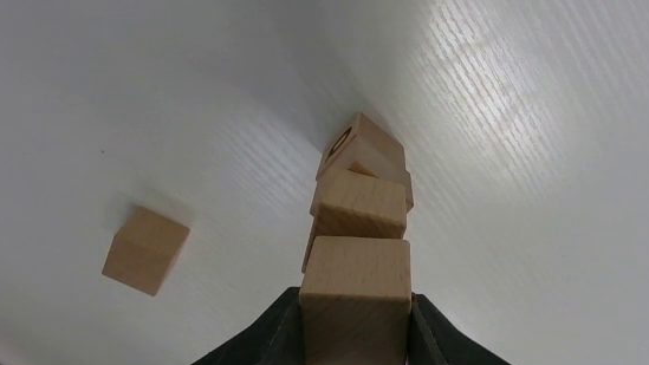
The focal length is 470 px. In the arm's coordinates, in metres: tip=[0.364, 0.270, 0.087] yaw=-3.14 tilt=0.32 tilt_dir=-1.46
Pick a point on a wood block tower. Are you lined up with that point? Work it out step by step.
Wood block tower: pixel (355, 298)
Going straight down, the gripper lands at: (353, 300)
Error right in the image: about 0.001 m
Error up in the image: about 0.015 m
Image right, in the arm's axes = (cos(yaw), sin(yaw)) = (cos(-3.14), sin(-3.14)) = (-1.000, -0.002)
Image up, in the arm's axes = (-sin(yaw), cos(yaw)) = (0.002, -1.000)
Move = error right * image right + error up * image up = 0.001 * (-1.000, -0.002) + 0.015 * (0.002, -1.000) = (-0.001, -0.015) m
Target = tip + move = (0.364, 0.270) + (-0.001, -0.015) = (0.363, 0.255) m
Length of the move = sqrt((-0.001)^2 + (-0.015)^2) = 0.015 m
Lined up (within 0.02 m)? 0.015 < 0.02, so yes
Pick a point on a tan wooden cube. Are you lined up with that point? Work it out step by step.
Tan wooden cube: pixel (357, 206)
Going straight down, the gripper lands at: (353, 300)
Error right in the image: about 0.001 m
Error up in the image: about 0.025 m
Image right, in the arm's axes = (cos(yaw), sin(yaw)) = (cos(-3.14), sin(-3.14)) = (-1.000, -0.002)
Image up, in the arm's axes = (-sin(yaw), cos(yaw)) = (0.002, -1.000)
Move = error right * image right + error up * image up = 0.001 * (-1.000, -0.002) + 0.025 * (0.002, -1.000) = (-0.001, -0.025) m
Target = tip + move = (0.364, 0.270) + (-0.001, -0.025) = (0.363, 0.245) m
Length of the move = sqrt((-0.001)^2 + (-0.025)^2) = 0.025 m
Lined up (within 0.02 m)? 0.025 >= 0.02, so no
